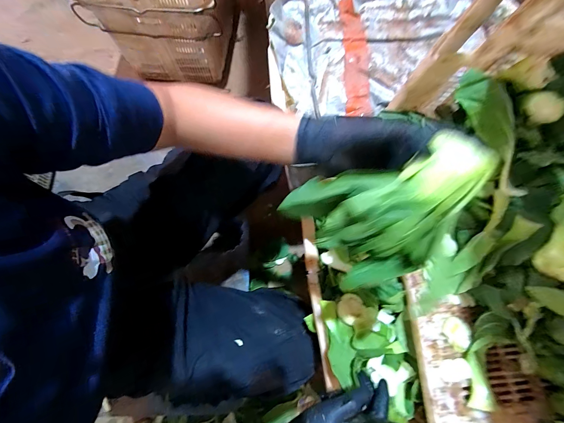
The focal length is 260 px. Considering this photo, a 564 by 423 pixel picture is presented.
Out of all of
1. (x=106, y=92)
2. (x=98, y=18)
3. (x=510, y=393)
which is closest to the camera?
(x=106, y=92)

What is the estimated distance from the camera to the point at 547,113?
0.373m

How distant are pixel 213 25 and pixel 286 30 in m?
0.422

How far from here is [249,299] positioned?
542mm

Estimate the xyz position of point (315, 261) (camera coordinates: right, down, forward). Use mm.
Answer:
(62, 93, 483)

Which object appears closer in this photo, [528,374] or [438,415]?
[438,415]

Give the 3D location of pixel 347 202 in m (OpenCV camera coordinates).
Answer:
(0.062, -0.009, 0.246)

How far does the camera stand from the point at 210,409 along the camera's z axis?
2.357 ft

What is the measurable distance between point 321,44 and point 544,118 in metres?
0.506

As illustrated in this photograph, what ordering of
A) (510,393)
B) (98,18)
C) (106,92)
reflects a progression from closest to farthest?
(106,92) < (510,393) < (98,18)

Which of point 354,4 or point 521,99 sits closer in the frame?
point 521,99

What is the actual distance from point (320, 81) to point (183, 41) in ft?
2.323

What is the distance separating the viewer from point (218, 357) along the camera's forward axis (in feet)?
1.524

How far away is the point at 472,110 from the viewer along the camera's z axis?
38.6cm

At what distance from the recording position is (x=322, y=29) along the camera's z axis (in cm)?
69.5

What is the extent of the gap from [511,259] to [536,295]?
6.3cm

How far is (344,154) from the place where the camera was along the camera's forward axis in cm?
28.1

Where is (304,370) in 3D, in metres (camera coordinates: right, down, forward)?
(0.046, 0.328, 0.534)

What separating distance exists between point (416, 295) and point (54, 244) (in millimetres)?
493

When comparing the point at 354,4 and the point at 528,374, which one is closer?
the point at 528,374

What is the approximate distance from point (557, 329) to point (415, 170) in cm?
37.1

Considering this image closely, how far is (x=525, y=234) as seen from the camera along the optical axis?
0.388 metres

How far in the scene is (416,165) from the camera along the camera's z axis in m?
0.235
